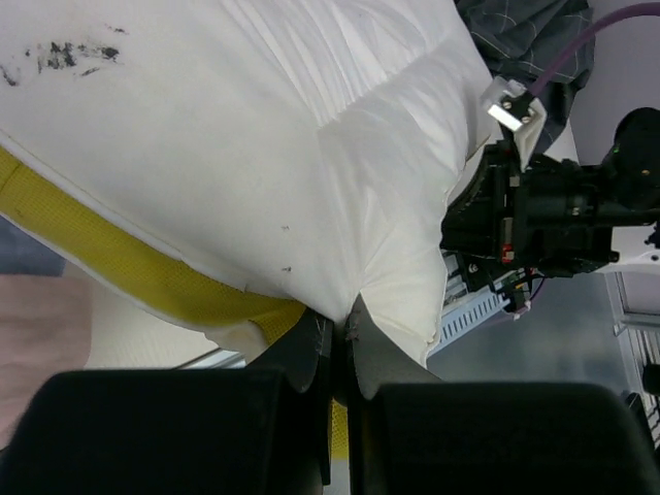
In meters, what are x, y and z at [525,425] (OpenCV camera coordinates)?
(0.015, 0.014, 0.031)

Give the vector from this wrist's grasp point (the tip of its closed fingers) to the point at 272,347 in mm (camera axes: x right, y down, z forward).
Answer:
(-15, 4, -57)

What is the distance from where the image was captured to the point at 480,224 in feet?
1.283

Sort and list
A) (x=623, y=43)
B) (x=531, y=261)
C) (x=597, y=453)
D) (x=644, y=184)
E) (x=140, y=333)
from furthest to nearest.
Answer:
(x=623, y=43)
(x=531, y=261)
(x=140, y=333)
(x=644, y=184)
(x=597, y=453)

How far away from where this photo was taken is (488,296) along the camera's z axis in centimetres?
58.3

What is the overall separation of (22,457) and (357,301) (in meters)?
0.103

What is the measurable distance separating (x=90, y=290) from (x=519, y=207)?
374 millimetres

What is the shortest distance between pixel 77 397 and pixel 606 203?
39.5cm

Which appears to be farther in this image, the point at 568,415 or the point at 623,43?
the point at 623,43

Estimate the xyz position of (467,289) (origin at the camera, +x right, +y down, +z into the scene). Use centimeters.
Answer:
(18.5, 5.7, 56.2)

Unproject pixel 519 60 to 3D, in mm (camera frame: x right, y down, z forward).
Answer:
(269, -275, 583)

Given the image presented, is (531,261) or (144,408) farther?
(531,261)

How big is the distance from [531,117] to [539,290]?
40.8 centimetres

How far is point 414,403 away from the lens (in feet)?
0.106

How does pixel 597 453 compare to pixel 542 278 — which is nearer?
pixel 597 453

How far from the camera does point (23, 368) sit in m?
0.299

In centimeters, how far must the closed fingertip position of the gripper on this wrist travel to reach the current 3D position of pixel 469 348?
47.4

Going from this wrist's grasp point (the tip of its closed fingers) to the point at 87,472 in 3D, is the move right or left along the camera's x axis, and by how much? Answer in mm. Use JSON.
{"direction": "left", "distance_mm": 19}

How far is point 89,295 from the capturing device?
33.7 centimetres

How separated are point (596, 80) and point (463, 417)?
0.859 m

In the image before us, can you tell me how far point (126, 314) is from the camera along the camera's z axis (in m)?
0.351

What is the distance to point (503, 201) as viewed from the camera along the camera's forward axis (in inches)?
14.13

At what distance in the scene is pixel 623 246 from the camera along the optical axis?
45.4cm

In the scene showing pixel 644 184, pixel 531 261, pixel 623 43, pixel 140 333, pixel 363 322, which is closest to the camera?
pixel 363 322

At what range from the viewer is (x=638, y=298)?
75.6cm

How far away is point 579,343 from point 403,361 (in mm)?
761

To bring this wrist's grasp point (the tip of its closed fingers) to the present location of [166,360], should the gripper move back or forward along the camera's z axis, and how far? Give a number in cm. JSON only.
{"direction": "forward", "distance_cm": 21.8}
